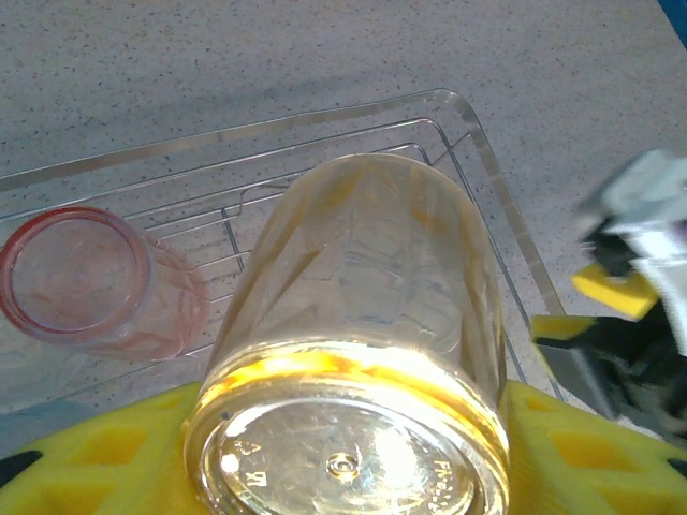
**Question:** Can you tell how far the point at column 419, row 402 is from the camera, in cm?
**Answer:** The depth is 6.6 centimeters.

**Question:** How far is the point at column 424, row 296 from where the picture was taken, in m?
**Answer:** It's 0.083 meters away.

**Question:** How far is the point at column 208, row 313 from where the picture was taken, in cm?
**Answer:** Close to 33.9 centimeters.

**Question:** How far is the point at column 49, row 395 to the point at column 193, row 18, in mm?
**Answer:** About 355 millimeters.

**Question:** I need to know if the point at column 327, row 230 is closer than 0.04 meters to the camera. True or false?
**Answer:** False.

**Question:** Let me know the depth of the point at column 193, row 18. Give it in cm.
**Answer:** About 40.4 centimeters from the camera.

